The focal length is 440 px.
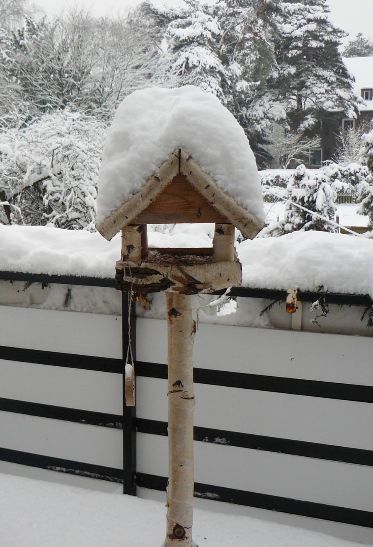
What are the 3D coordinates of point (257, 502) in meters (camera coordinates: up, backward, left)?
(-0.99, -1.89, -0.31)

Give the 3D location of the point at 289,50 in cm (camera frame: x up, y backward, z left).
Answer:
(893, -1759, -414)

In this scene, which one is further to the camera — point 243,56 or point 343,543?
point 243,56

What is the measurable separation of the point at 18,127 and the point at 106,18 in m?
6.57

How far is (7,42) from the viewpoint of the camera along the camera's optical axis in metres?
9.44

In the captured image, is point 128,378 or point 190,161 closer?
point 190,161

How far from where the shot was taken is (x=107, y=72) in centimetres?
891

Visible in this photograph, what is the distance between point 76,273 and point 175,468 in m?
1.06

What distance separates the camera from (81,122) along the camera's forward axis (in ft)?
19.3

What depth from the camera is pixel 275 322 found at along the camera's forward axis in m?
1.86

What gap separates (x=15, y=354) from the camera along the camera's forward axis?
221 cm

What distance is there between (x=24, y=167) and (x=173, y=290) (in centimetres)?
500

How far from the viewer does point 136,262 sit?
1.22m

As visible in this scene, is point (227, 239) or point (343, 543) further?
point (343, 543)

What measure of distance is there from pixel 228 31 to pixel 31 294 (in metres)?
16.0

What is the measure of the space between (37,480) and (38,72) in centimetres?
862

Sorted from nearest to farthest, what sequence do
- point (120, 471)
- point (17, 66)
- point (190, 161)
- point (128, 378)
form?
point (190, 161)
point (128, 378)
point (120, 471)
point (17, 66)

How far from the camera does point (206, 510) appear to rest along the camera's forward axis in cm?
196

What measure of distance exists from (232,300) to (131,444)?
0.81m

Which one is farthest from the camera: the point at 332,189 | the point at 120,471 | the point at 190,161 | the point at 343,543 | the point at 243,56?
the point at 243,56

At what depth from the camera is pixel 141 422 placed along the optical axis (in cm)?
204

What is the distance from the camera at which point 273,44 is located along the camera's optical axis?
17062 millimetres

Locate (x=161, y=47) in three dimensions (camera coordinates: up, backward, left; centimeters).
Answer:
(746, -1451, 81)
